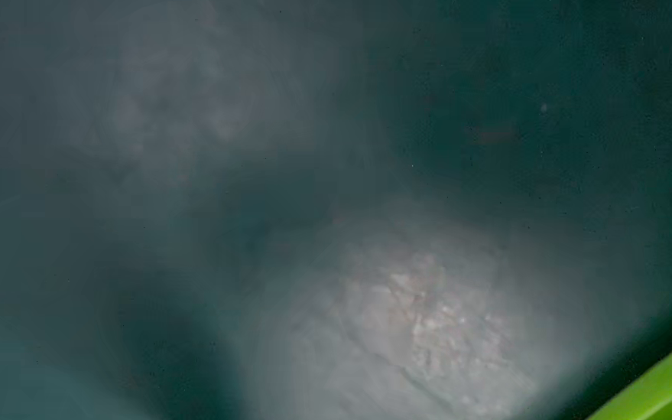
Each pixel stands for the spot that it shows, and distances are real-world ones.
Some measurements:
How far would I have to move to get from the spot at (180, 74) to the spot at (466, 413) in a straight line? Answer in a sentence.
It's about 7.2 cm.
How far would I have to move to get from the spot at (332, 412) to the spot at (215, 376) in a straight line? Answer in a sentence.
It's about 2.2 cm.
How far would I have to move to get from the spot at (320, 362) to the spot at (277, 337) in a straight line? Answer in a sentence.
It's about 0.9 cm.
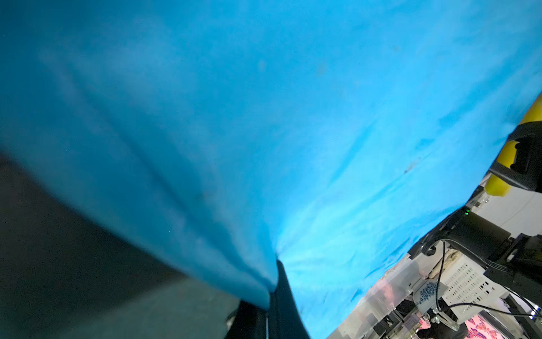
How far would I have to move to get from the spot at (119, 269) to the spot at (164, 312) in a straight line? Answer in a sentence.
It's about 3.4 cm.
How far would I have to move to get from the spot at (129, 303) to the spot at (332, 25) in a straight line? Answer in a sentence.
It's about 11.7 cm.
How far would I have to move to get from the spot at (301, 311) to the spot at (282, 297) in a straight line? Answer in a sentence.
It's about 8.9 cm.
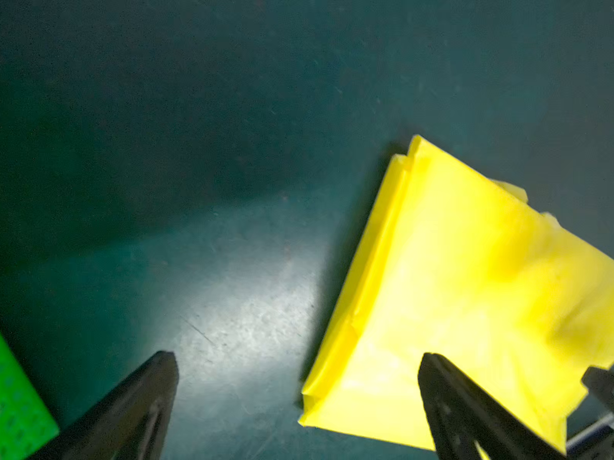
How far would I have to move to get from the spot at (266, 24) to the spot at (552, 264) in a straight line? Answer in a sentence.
It's about 26.3 cm.
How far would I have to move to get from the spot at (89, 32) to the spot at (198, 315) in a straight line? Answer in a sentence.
It's about 14.0 cm.
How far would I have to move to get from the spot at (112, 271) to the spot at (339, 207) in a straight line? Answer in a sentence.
It's about 13.1 cm.
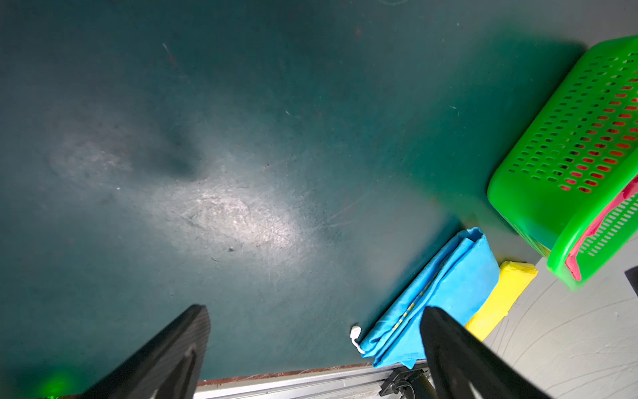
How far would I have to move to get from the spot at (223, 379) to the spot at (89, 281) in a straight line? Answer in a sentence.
It's about 16.4 cm.
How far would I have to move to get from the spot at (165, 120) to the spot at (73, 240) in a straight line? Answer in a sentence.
It's about 7.8 cm.
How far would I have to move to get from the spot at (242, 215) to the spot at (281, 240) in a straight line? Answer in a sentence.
It's about 4.0 cm.
